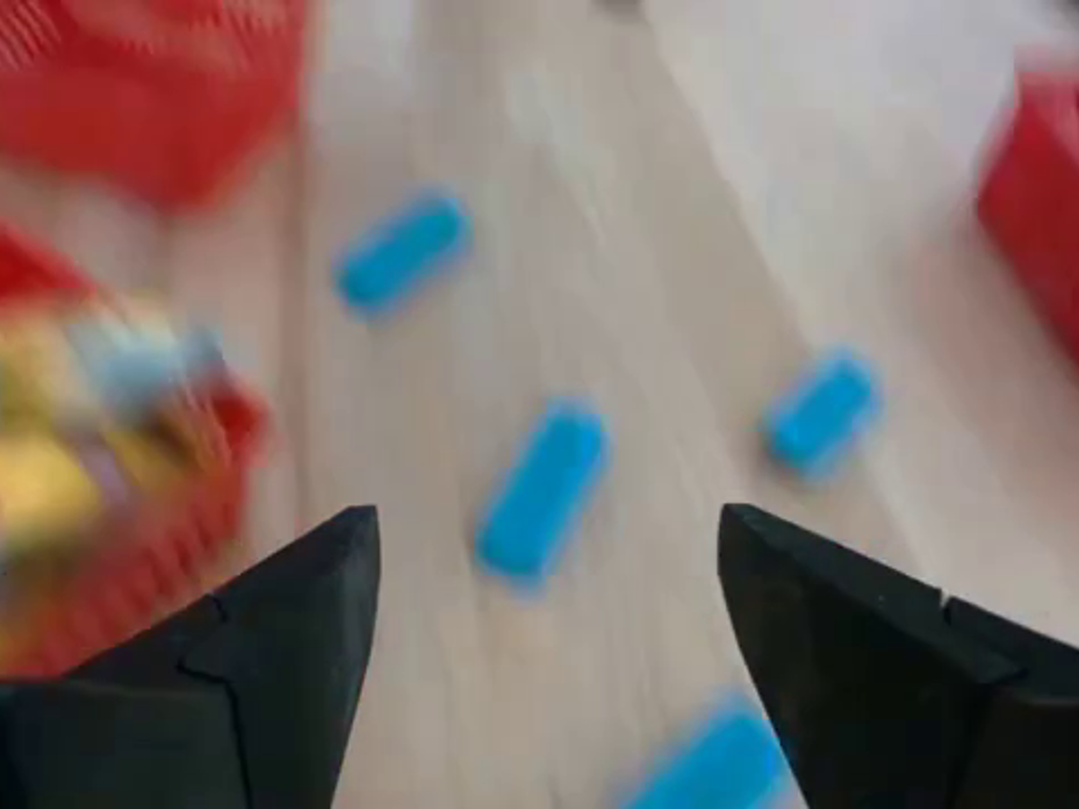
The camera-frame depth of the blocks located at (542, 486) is 22.5 centimeters.
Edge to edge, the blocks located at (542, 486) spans 2.5 centimeters.
